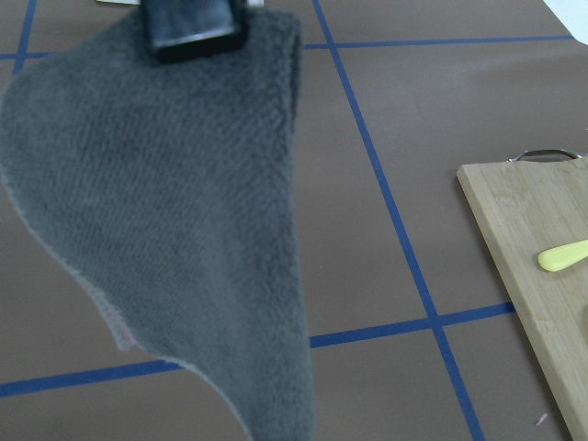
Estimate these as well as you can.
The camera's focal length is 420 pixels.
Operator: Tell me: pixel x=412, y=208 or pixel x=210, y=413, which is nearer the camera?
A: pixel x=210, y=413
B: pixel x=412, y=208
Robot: A
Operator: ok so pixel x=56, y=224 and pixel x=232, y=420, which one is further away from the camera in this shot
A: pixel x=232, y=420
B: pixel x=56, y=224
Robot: A
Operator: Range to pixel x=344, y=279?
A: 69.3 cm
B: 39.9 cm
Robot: B
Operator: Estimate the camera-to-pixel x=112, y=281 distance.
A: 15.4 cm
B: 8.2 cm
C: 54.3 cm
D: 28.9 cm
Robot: A
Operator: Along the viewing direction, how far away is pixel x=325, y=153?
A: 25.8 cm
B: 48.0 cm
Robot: B
